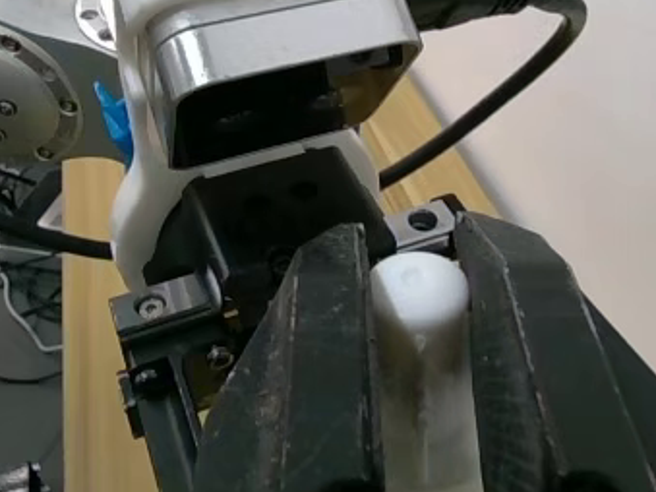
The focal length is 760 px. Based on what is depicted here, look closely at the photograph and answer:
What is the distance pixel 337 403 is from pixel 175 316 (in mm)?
83

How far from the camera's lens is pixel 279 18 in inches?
4.40

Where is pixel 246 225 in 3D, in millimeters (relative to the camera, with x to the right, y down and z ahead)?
(-15, -4, 144)

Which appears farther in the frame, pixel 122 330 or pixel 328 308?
pixel 122 330

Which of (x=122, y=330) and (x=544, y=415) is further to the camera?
(x=122, y=330)

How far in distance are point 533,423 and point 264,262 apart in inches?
3.21

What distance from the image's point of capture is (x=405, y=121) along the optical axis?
1.923 feet

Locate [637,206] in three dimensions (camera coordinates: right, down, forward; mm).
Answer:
(165, -21, 399)

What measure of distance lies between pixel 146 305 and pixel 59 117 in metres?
0.107

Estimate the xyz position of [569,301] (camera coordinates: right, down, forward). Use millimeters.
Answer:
(24, 5, 75)

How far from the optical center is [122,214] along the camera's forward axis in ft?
0.567

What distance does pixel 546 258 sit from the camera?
0.083 meters

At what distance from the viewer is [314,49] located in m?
0.112

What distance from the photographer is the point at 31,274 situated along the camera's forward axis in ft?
4.284

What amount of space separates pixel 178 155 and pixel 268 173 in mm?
22

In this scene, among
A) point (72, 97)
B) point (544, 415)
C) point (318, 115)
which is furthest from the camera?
point (72, 97)

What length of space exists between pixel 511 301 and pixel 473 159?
512 millimetres

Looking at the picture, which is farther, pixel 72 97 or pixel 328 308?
pixel 72 97

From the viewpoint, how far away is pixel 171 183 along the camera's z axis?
0.154m

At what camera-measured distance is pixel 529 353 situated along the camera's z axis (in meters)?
0.069

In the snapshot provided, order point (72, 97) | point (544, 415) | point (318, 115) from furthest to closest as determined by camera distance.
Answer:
point (72, 97), point (318, 115), point (544, 415)

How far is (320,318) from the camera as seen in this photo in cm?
7.6

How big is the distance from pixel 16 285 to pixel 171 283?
48.95 inches
